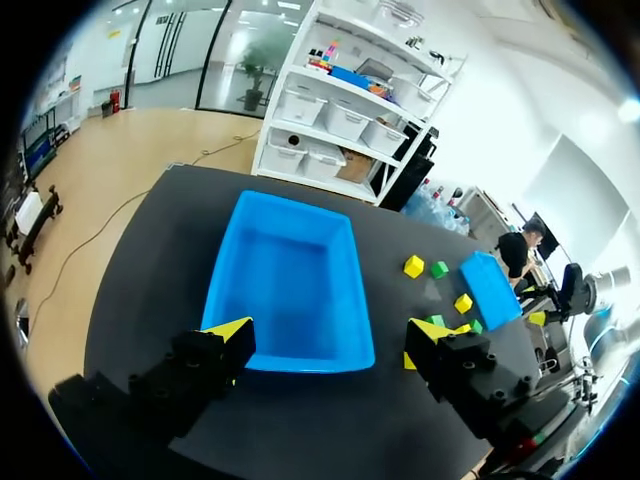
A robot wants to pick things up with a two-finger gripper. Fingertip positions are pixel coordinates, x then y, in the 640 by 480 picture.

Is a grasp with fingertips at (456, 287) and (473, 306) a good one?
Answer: No

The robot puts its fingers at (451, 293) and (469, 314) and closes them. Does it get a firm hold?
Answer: Yes

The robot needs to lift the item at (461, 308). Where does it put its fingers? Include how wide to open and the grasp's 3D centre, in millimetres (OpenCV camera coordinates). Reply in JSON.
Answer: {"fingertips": [[451, 294], [469, 315]], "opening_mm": 76, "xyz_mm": [312, 145, 418]}

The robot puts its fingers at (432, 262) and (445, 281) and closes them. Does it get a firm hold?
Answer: Yes

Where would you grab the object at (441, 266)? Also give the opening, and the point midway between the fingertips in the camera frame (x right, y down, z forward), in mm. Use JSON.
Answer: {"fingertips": [[429, 262], [444, 280]], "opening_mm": 61, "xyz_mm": [260, 66, 463]}

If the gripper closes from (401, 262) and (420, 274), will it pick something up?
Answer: Yes

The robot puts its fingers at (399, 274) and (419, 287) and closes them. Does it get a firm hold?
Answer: No

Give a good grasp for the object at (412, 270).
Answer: [[405, 258], [417, 280]]

